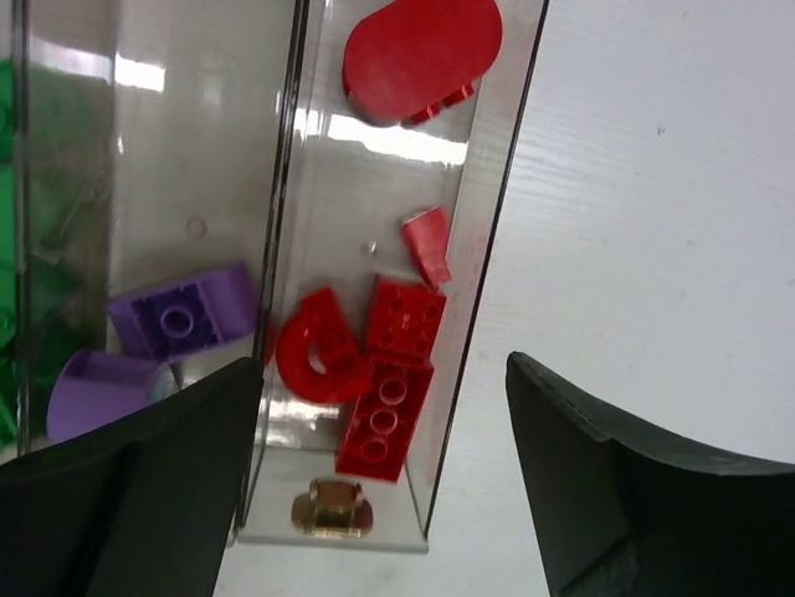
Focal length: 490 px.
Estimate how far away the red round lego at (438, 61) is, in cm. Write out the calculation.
Actual size ≈ 5.6 cm
Endpoints: (344, 61), (493, 61)
Size in the image = 493 − 344 = 149 px
Distance from the camera = focal length × actual size / size in the image = 490 × 5.6 / 149 = 18.4 cm
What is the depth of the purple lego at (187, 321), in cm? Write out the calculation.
Actual size ≈ 3.1 cm
Endpoints: (177, 281), (196, 351)
Size in the image = √((196 − 177)² + (351 − 281)²) = 73 px
Distance from the camera = focal length × actual size / size in the image = 490 × 3.1 / 73 = 20.8 cm
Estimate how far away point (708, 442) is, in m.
0.290
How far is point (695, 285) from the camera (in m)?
0.261
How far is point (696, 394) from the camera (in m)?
0.280
